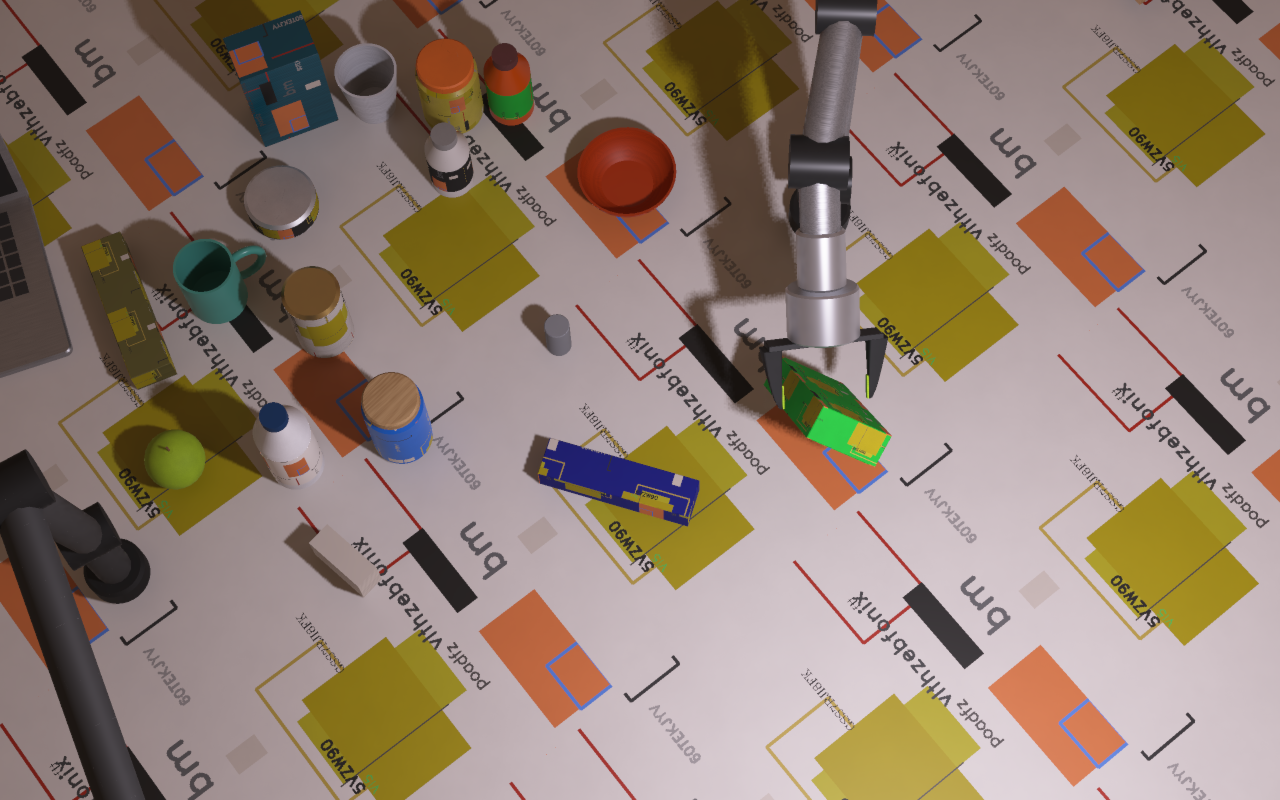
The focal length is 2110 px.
In camera coordinates, the can seen at (281, 202) has a depth of 2.49m.
The camera sees the cylinder seen at (557, 335) at a depth of 2.40m.
A string stretched from the bottle seen at (288, 446) to the bowl seen at (626, 172) would measure 0.54m.
The camera sees the bottle seen at (288, 446) at a depth of 2.28m.
The bowl seen at (626, 172) sits 2.53m from the camera.
Measured from the camera, the farther of the point at (18, 471) and the point at (84, 254) is the point at (84, 254).
Going straight from the point at (39, 271) to the point at (289, 317) covers 0.34m.
Measured point to point, the cylinder seen at (557, 335) and the can seen at (281, 202) are 0.38m apart.
